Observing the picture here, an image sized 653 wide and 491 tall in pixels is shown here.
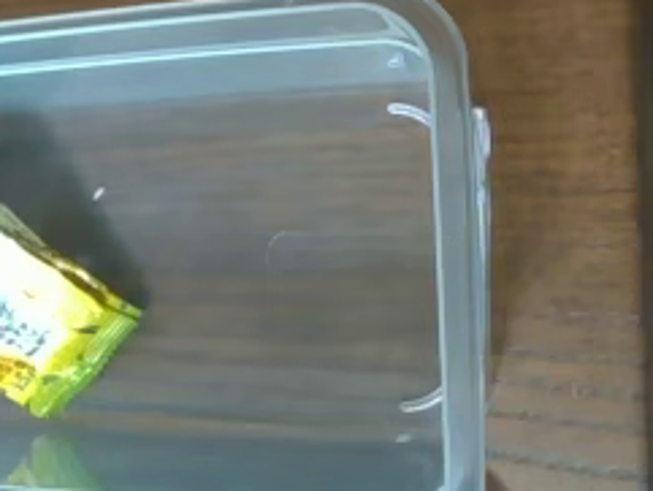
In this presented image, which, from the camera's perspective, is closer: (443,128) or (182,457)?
(443,128)

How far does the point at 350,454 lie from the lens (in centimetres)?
30.0

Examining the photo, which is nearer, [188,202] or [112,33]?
[112,33]

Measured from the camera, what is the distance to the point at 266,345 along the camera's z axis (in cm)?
30.9

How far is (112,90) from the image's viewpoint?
32.3cm

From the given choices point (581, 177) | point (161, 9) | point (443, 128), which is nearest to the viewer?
point (443, 128)

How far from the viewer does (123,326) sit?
12.48 inches

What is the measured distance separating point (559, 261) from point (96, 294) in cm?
15.6

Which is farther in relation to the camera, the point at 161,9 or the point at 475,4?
the point at 475,4

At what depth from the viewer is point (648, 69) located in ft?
0.868

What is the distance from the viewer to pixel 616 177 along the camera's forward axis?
10.64 inches

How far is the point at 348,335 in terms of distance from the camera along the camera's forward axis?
0.981ft

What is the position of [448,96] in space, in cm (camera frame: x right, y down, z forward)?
(2.6, -3.2, 18.8)

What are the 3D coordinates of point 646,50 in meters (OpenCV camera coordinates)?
(0.098, -0.060, 0.265)

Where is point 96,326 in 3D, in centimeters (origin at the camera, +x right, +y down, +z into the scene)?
(-7.9, 2.7, 30.9)

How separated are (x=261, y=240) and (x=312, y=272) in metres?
0.022

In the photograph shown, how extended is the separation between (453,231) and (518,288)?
0.099 metres

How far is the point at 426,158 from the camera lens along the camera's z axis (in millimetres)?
288

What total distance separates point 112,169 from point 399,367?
5.01 inches

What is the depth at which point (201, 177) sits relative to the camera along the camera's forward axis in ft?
1.030

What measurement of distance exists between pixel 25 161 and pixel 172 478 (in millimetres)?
130

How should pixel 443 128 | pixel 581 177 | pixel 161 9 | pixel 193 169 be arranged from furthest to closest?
1. pixel 193 169
2. pixel 581 177
3. pixel 161 9
4. pixel 443 128

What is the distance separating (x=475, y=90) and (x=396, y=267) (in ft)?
0.207
